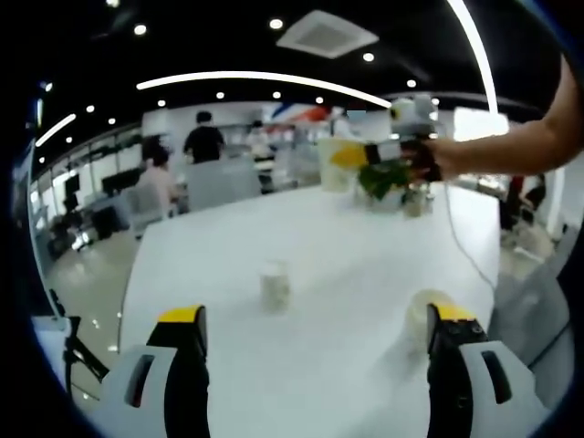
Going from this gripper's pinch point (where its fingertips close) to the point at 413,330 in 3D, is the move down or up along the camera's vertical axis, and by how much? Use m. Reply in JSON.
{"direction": "down", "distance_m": 0.092}

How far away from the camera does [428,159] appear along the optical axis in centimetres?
26.6

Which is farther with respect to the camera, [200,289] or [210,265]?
[210,265]

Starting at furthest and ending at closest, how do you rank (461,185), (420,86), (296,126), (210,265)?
(296,126) > (420,86) > (461,185) > (210,265)

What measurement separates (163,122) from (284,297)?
5215mm

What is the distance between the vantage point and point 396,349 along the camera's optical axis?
0.809 feet

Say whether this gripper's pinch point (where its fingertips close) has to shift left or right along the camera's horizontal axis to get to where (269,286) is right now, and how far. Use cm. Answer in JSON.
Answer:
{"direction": "left", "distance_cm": 7.1}

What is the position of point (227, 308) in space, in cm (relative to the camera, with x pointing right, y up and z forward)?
(-16.9, -17.0, 34.1)

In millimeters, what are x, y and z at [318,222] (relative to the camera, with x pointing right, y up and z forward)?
(26, 10, 753)

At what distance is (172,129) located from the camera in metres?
3.390

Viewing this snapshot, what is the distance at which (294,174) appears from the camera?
9.209 ft

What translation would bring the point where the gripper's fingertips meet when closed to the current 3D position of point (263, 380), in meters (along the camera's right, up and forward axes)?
(-0.067, -0.175, 0.083)

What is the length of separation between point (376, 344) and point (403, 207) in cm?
75.9

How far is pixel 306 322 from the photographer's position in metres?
0.320

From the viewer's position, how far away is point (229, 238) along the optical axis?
0.637 m

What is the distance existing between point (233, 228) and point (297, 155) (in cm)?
228.6

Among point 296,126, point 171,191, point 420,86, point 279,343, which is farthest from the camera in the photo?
point 296,126

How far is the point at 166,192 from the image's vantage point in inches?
64.86

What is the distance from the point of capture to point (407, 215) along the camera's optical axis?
808 millimetres

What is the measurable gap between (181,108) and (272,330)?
17.335 feet

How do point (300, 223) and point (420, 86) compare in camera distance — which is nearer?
point (300, 223)

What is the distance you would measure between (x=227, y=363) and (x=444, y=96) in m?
5.318

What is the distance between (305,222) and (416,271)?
45.1 cm

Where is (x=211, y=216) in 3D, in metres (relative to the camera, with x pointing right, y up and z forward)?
(-0.482, 0.038, 0.850)

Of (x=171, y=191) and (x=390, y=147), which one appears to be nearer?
(x=390, y=147)

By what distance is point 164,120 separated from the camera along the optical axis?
3.182 meters

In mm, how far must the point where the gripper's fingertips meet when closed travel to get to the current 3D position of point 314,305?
260
